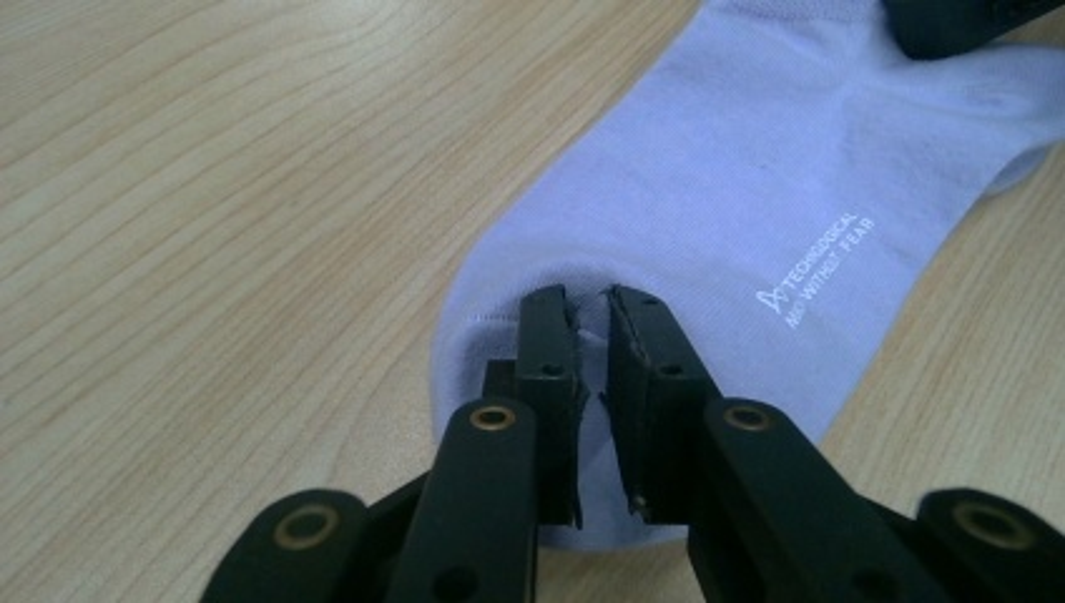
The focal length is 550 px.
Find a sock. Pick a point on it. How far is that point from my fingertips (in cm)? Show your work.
Where the fingertips would meet: at (579, 338), depth: about 11.4 cm
Sock: at (764, 194), depth: about 12.2 cm
Forward = object depth - fingertip depth = 12.2 - 11.4 = 0.8 cm
Right of the fingertips: about 4.2 cm
Down from the fingertips: about -3.2 cm
Total distance = sqrt(forward^2 + right^2 + down^2) = sqrt(0.8^2 + 4.2^2 + (-3.2)^2) = 5.3 cm
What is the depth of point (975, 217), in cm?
13.2
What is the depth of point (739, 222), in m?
0.12
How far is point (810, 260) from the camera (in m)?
0.11
